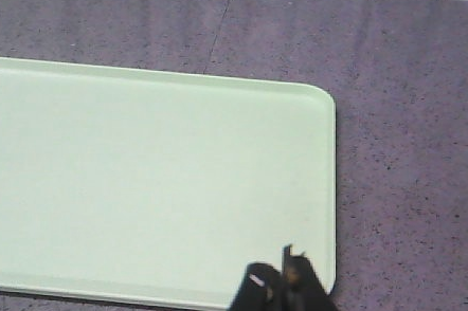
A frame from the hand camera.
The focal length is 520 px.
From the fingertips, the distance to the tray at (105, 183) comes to 33.2 cm.
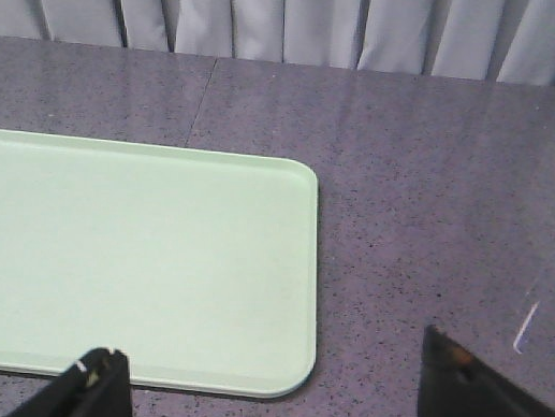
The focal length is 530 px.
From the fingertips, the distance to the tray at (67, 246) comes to 34.7 cm.
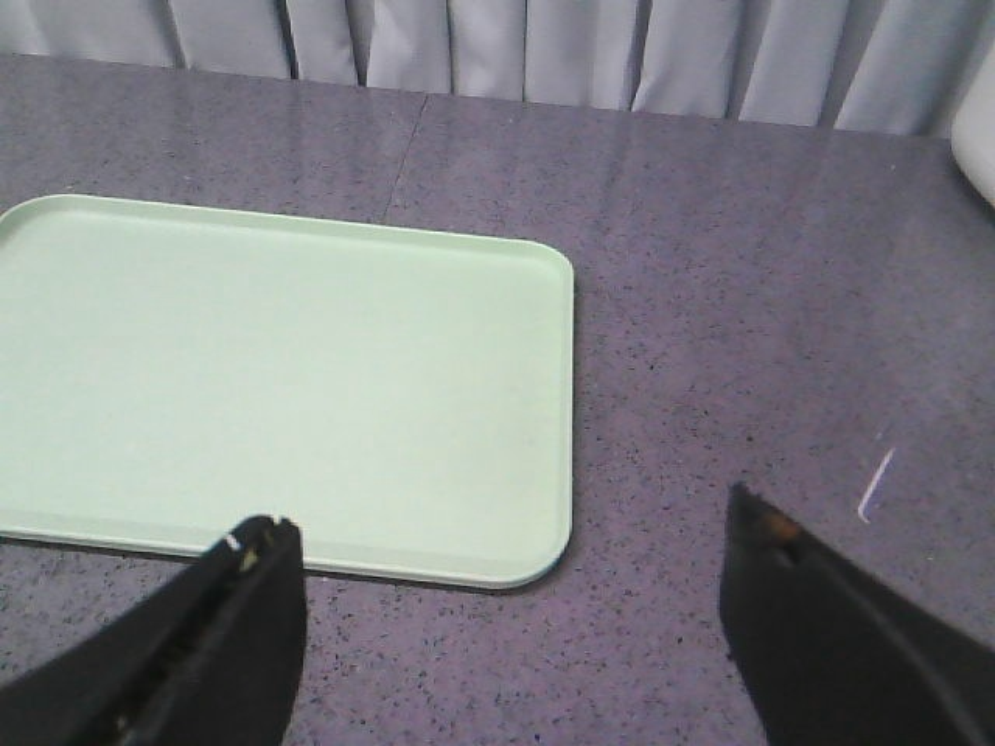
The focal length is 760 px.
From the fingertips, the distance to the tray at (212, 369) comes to 34.6 cm.
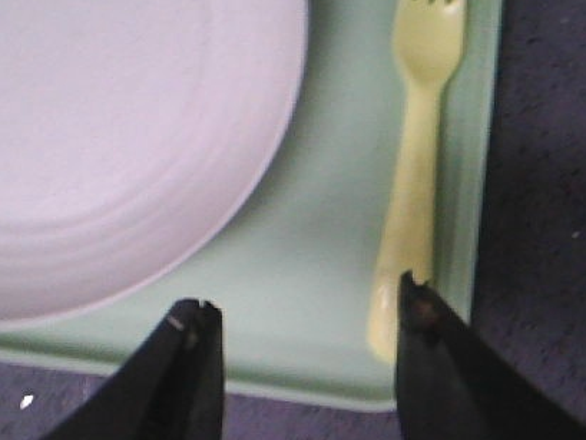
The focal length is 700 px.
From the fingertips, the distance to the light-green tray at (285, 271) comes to 14.7 cm.
